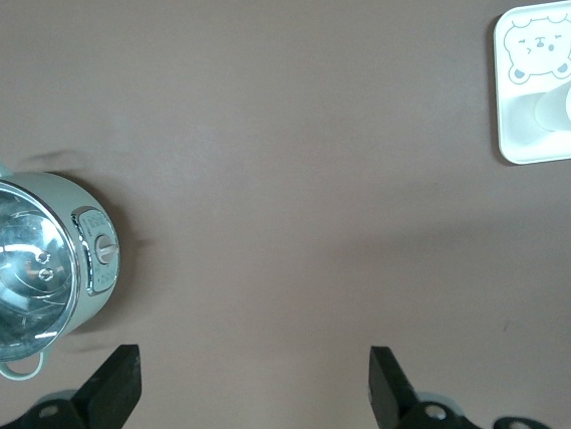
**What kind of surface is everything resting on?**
A plain greyish-beige surface

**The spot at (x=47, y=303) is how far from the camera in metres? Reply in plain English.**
In this image, the depth of the spot at (x=47, y=303) is roughly 0.531m.

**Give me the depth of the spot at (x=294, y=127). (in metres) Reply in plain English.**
The distance between the lens and the spot at (x=294, y=127) is 0.590m.

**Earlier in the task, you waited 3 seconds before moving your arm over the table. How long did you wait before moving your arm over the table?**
You waited 3 seconds.

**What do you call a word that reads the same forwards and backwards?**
A palindrome

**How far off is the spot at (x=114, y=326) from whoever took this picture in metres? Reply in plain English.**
The distance between the lens and the spot at (x=114, y=326) is 0.628m.

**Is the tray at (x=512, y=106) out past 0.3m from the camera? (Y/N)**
Y

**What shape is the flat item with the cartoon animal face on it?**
It is a rectangle with rounded corners.

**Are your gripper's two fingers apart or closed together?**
The two fingers are apart.

